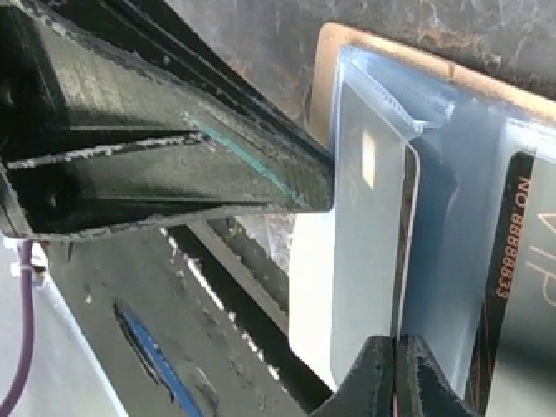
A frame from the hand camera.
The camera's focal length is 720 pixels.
The point at (336, 281) sits deeper in the scene than the point at (536, 371), by 2.1 in.
The point at (112, 364) sits deeper in the scene than the point at (120, 150), by 7.6 in.
In this image, the depth of the point at (150, 143) is roughly 7.3 in.
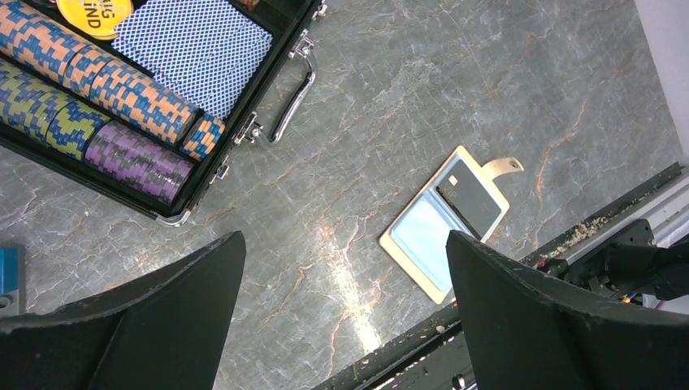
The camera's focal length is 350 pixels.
The point at (380, 100) sits deeper in the scene than the point at (275, 44), by 2.6 in.
In this image, the depth of the point at (301, 154) is roughly 13.9 in.
